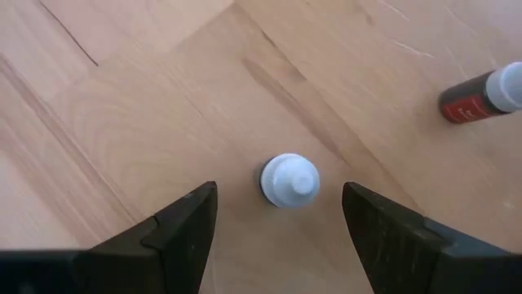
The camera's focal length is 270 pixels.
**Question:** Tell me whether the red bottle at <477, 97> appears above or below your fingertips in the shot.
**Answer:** above

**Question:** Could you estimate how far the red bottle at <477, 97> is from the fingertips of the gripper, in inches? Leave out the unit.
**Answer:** 3.5

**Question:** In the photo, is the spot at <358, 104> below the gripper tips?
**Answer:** no

